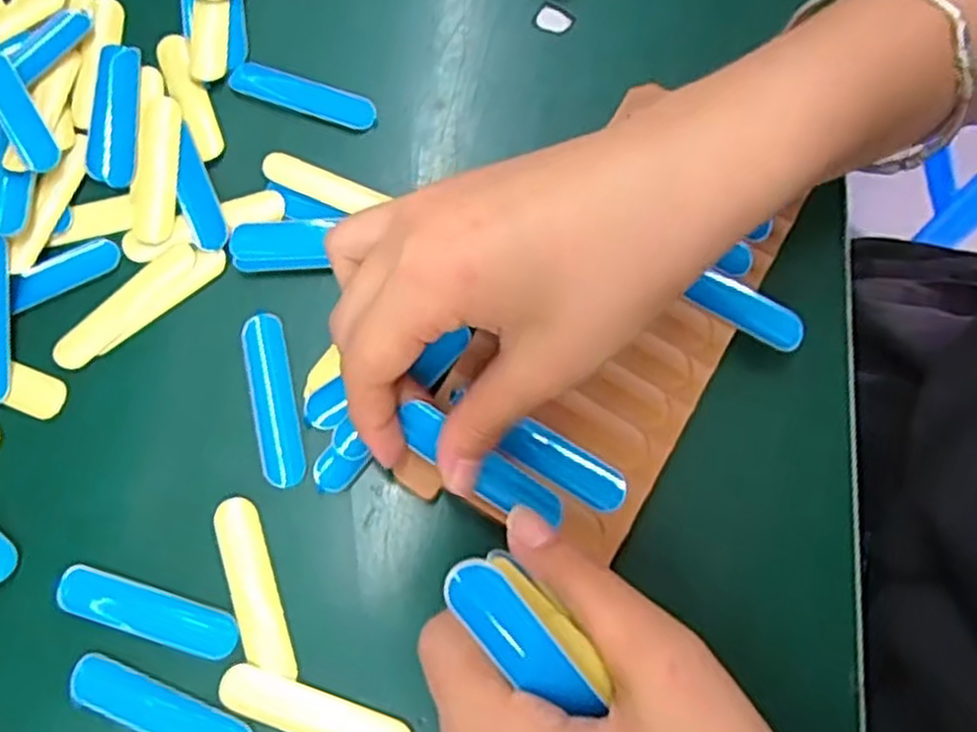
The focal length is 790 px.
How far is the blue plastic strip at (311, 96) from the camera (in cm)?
32.1
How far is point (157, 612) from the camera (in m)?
0.26
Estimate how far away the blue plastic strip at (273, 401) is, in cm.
28.2
